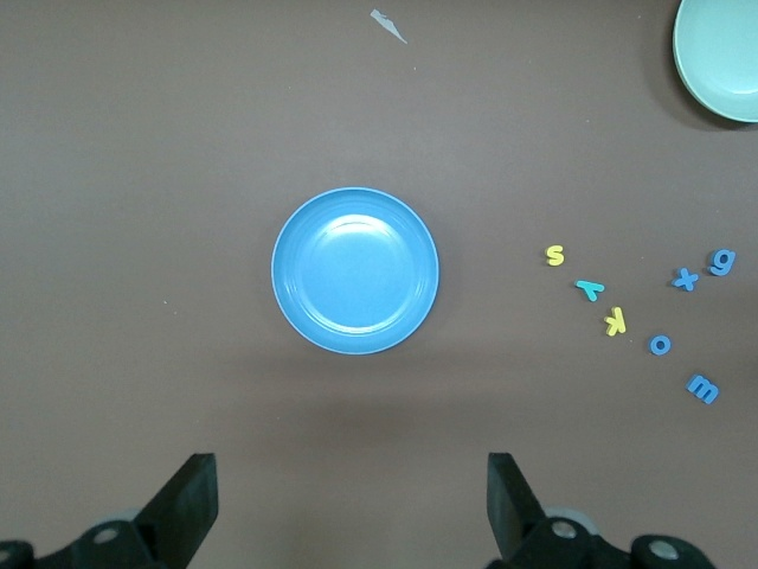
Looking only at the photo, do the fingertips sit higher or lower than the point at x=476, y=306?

lower

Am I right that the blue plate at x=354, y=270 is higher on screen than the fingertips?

yes

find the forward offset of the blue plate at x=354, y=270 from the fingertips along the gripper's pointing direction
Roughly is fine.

approximately 40 cm

